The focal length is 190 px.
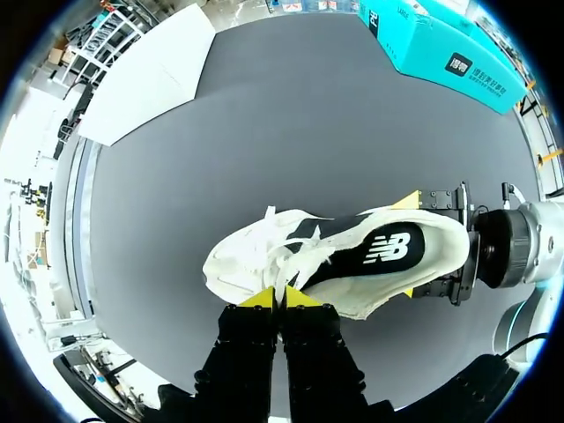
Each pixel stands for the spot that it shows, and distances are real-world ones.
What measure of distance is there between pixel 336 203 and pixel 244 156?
0.481ft

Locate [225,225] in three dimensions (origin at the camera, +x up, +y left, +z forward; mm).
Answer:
(-13, 80, 261)

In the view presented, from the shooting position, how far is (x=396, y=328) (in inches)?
7.84

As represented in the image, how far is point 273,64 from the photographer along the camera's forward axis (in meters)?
0.27

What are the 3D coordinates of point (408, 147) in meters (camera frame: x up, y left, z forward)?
(0.101, -0.188, 0.213)

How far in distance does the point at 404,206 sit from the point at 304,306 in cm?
15.8

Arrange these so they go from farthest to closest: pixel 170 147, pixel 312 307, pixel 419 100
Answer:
pixel 170 147 > pixel 419 100 > pixel 312 307

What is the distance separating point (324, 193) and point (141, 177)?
367 millimetres

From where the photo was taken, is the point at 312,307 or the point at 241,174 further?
the point at 241,174

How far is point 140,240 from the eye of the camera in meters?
0.30

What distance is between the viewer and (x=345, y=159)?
0.23 m

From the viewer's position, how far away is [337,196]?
23.2 cm

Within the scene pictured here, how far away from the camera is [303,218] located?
21.5 centimetres

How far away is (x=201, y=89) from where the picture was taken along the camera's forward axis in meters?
0.30

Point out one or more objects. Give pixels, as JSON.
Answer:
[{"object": "laces", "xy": [281, 280]}]

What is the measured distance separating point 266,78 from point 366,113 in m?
0.18

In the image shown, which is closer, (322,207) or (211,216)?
(322,207)

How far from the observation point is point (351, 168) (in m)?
0.23
